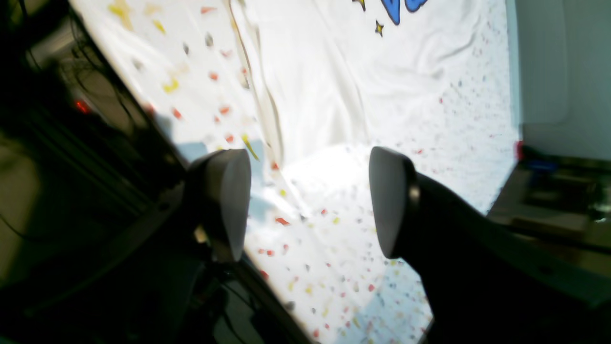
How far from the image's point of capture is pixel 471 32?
46.7 cm

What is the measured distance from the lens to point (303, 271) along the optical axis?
0.316 m

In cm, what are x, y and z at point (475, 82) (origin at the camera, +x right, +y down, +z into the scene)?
(33.0, -17.4, 50.7)

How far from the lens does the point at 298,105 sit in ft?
0.905

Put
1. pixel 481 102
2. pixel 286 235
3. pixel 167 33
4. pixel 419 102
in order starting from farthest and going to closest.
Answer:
pixel 481 102, pixel 419 102, pixel 286 235, pixel 167 33

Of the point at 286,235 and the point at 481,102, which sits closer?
the point at 286,235

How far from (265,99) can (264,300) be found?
217mm

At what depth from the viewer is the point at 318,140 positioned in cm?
30.2

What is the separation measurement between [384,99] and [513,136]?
541mm

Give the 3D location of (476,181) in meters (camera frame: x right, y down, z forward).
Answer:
(0.379, 0.020, 0.580)

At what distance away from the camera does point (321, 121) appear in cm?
30.0

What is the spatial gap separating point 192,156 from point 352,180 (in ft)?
0.681

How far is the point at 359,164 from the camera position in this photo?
35.5cm

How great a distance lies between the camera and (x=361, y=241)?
38.0 cm

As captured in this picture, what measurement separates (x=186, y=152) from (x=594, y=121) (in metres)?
0.900

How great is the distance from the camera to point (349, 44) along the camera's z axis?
0.307 meters

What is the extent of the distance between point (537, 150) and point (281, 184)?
32.23 inches

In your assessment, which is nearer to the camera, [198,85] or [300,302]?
[198,85]

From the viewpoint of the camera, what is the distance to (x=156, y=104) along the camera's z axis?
19.7 centimetres

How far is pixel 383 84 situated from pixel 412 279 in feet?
1.131

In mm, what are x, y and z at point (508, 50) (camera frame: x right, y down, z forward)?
(459, -277, 590)

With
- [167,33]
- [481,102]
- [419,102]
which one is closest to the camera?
[167,33]
